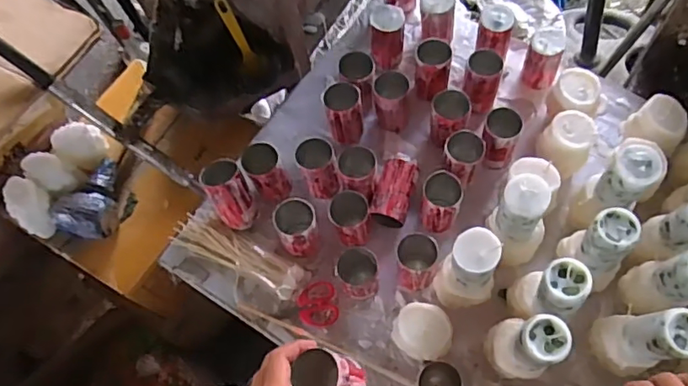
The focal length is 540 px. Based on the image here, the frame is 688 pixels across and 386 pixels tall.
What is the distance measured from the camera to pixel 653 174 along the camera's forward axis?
57.6 centimetres

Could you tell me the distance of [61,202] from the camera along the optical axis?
82.5 cm

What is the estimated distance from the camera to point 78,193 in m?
0.846

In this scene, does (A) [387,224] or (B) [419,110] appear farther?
(B) [419,110]

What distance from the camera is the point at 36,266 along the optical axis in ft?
3.595

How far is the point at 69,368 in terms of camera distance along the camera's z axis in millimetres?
1250

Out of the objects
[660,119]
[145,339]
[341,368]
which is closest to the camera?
[341,368]

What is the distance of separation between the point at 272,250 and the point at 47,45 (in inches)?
15.59

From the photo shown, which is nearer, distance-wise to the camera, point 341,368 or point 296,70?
point 341,368

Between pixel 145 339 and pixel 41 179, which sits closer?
pixel 41 179

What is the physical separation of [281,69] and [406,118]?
0.201 meters

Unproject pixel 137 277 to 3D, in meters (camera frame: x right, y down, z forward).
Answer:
(-0.300, 0.128, 0.829)

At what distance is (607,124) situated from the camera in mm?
805

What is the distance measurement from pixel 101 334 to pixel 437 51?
0.980 metres

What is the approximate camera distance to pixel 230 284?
77.0 cm

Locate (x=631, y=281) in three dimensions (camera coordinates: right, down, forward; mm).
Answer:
(360, 111, 642)

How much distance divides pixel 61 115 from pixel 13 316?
0.496 metres

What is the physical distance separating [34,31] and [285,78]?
1.095ft

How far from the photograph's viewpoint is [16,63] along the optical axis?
730 millimetres

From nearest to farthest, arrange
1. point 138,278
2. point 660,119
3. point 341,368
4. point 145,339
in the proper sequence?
point 341,368
point 660,119
point 138,278
point 145,339

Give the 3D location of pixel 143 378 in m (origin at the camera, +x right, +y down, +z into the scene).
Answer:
(-0.460, 0.435, 1.291)

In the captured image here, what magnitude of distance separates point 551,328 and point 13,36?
2.501 ft

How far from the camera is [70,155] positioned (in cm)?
84.4
